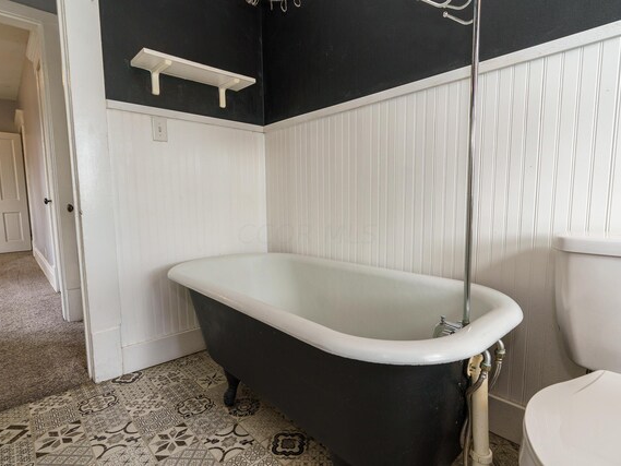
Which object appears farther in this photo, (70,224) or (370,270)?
(70,224)

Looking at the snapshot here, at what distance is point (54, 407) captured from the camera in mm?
1384

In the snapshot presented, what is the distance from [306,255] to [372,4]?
128 centimetres

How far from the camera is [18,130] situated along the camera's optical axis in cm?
508

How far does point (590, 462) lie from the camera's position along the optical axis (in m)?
0.50

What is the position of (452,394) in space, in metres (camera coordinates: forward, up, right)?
(0.81, -0.40, 0.36)

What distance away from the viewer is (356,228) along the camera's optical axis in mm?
1665

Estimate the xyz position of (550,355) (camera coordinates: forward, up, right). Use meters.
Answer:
(1.11, -0.42, 0.82)

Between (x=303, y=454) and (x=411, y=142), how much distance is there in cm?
129

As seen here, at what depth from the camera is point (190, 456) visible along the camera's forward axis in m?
1.12

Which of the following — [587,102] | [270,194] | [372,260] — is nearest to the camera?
[587,102]

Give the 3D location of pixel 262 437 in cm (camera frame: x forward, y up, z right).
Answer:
(121, -77, -18)

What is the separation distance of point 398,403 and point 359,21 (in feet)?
5.44

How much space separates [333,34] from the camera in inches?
67.3

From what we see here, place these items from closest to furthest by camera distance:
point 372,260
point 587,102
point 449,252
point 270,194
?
point 587,102
point 449,252
point 372,260
point 270,194

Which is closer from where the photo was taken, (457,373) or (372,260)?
(457,373)

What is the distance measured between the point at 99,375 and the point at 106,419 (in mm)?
348

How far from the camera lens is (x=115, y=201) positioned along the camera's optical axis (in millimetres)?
1605

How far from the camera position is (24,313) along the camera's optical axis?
2.49 m

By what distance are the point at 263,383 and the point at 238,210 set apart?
1201 mm

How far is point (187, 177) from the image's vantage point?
1842 millimetres

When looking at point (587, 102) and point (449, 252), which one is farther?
point (449, 252)

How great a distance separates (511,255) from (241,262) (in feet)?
4.23
